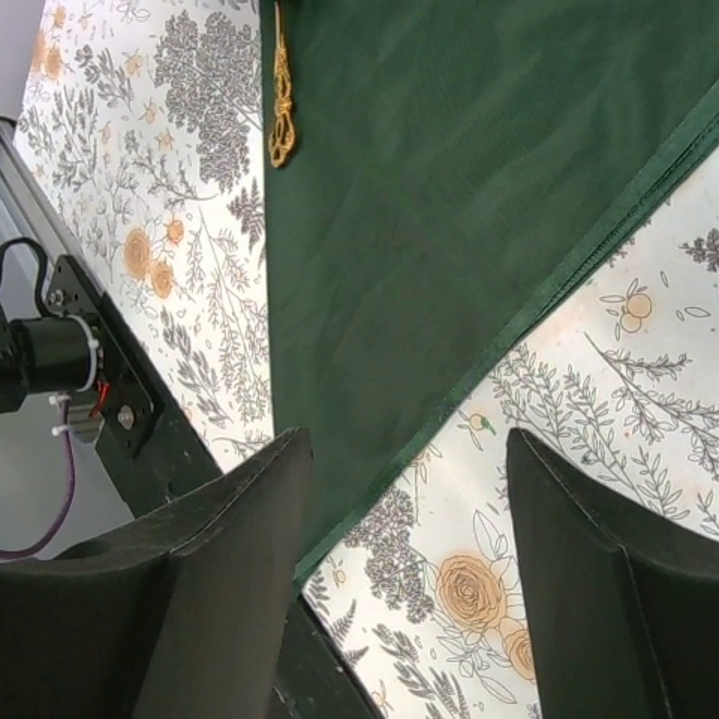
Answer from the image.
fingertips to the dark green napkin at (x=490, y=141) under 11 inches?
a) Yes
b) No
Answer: a)
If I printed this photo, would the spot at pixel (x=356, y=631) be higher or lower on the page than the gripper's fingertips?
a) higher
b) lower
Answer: b)
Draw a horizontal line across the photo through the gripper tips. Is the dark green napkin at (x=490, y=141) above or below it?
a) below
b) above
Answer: b)
